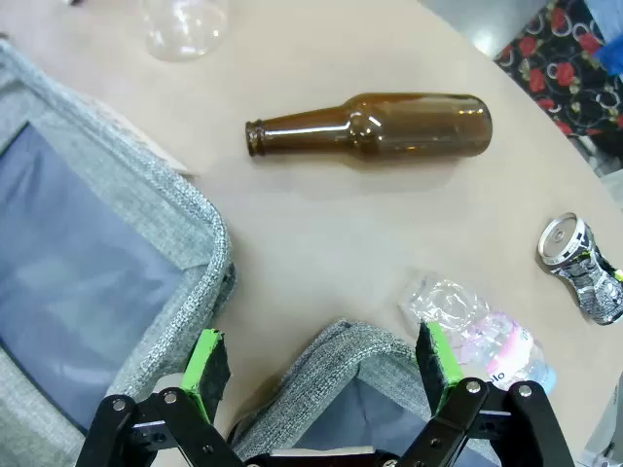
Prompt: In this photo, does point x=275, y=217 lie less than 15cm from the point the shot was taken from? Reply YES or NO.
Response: NO

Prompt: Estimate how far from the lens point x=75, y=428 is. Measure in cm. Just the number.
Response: 20.5

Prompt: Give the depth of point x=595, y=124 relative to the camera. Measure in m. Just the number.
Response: 0.535

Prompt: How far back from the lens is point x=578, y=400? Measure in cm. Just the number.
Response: 29.2

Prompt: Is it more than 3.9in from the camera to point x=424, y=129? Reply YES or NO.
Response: YES

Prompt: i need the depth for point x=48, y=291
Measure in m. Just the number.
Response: 0.225

